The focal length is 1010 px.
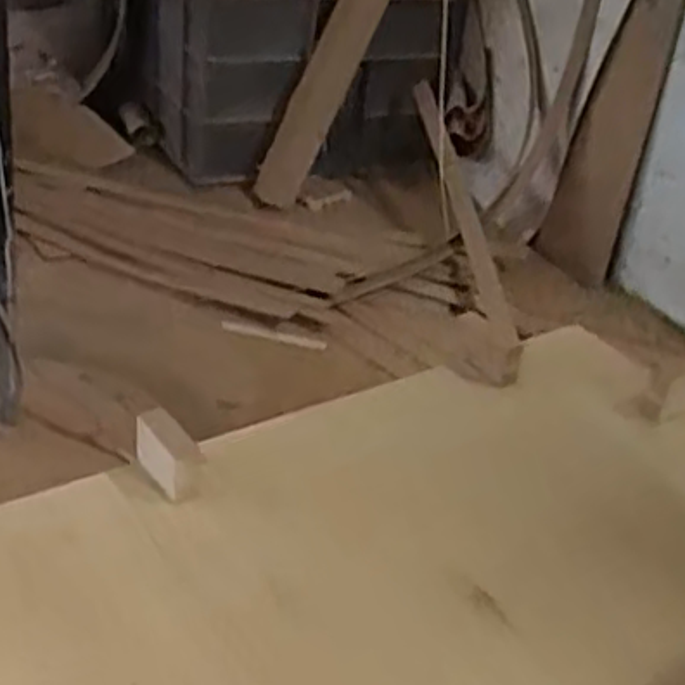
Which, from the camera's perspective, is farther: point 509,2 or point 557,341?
point 509,2

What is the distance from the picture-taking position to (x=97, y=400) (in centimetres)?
119.9

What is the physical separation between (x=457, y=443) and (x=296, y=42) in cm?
170.0

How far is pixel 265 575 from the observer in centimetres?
49.0

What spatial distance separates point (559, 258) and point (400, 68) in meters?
0.561

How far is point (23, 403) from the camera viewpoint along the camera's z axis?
3.866ft

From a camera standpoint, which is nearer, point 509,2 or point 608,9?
point 608,9

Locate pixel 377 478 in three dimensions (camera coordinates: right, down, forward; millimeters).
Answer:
(19, 75, 556)

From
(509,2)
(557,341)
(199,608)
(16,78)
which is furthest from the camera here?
(16,78)

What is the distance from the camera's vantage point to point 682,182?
1767 millimetres

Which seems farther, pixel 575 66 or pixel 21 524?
pixel 575 66

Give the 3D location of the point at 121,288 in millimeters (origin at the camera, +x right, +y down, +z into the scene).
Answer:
(-378, -93, 1719)

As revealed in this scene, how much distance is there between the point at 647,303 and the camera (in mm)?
1889

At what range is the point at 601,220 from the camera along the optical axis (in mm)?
1868

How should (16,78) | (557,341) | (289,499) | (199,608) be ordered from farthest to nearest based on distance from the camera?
(16,78) > (557,341) > (289,499) > (199,608)

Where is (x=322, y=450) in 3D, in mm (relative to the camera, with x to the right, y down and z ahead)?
(-11, 61, 569)

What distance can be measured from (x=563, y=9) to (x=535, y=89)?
0.614ft

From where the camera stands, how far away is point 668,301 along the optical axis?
1.883 m

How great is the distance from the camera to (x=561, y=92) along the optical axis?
183.6cm

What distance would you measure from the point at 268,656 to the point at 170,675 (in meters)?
0.045

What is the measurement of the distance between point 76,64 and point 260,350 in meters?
1.490

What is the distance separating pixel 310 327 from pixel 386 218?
0.467 m

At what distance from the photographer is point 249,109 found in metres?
2.199
